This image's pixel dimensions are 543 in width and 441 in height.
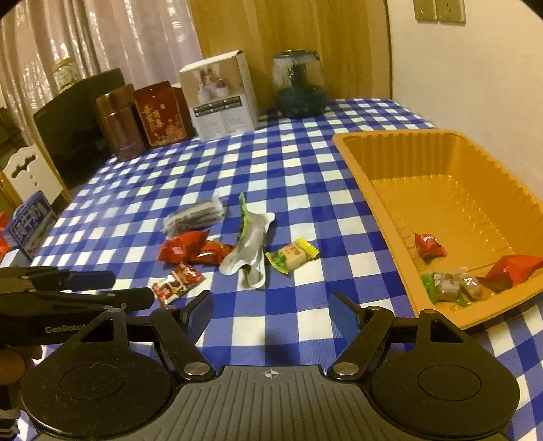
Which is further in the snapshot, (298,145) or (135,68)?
(135,68)

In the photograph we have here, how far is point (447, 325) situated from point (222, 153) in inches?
19.13

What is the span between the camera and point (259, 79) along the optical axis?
57.9cm

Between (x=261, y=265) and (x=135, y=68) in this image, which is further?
(x=135, y=68)

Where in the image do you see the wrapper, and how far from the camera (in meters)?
[251,244], 0.253 meters

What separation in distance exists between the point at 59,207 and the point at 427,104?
1.891m

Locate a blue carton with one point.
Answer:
(29, 229)

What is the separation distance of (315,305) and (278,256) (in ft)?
0.208

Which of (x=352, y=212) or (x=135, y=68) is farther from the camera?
(x=135, y=68)

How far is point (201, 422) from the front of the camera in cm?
3.9

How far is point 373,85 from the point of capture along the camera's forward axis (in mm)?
594

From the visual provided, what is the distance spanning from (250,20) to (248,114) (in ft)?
0.905

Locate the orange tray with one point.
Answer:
(380, 190)

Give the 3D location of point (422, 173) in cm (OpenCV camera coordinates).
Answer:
(22.3, -9.0, 31.8)

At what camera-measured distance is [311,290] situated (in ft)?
0.739

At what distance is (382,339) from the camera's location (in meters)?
0.070

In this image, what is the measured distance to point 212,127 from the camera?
1.759ft

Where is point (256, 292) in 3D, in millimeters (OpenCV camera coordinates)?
(-13, 54, 234)

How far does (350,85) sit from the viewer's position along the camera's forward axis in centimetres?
60.0

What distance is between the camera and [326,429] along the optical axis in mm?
39
